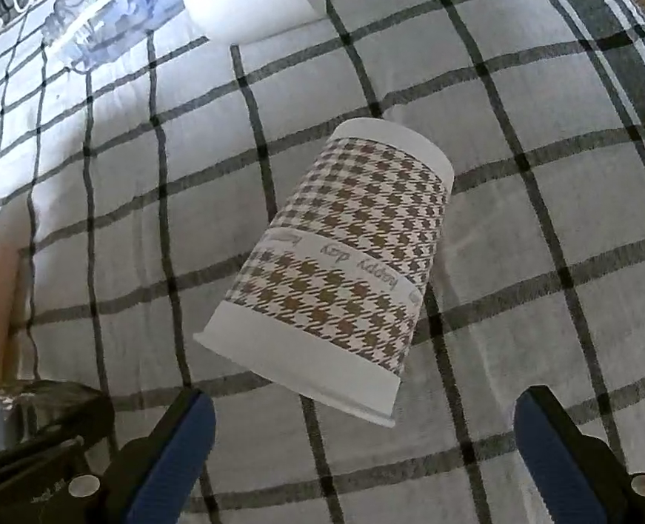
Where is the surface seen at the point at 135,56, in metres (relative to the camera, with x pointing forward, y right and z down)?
(0.280, -0.134, -0.144)

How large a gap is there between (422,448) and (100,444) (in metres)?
0.17

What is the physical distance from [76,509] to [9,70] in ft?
1.50

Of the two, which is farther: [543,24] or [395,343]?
[543,24]

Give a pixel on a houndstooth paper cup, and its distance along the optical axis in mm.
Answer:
[335, 266], 131 mm

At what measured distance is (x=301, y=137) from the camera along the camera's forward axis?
219mm

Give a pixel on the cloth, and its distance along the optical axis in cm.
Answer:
(505, 72), 19.6 cm

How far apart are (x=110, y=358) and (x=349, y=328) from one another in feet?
0.51

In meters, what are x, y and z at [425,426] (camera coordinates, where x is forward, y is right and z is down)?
(0.168, 0.040, 0.065)

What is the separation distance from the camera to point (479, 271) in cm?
17.7

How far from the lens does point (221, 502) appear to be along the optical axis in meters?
0.18

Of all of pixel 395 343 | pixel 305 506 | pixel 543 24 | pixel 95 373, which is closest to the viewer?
pixel 395 343

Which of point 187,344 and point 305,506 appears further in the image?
point 187,344

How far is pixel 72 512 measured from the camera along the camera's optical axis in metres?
0.07

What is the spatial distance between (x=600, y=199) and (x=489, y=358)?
84mm

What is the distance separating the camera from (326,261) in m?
0.13

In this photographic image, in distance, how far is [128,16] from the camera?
26.2 centimetres

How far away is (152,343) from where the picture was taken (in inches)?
8.43

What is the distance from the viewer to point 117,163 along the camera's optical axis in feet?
0.83
